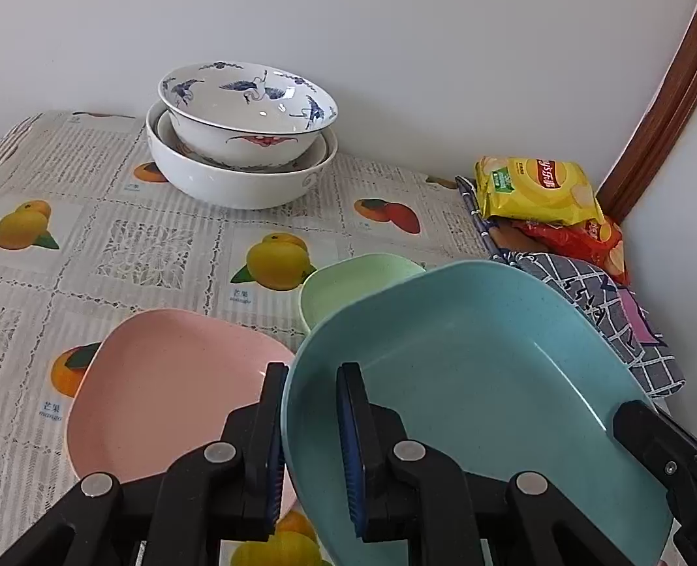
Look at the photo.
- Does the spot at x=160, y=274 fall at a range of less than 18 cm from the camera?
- no
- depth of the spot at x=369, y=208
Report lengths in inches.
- Maybe 18.0 in.
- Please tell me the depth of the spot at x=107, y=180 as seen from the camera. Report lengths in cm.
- Around 34.5 cm.
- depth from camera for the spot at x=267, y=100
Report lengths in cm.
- Somewhere near 42.6 cm.
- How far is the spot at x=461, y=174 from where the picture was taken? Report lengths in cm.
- About 60.1 cm.
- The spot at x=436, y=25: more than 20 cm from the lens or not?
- yes
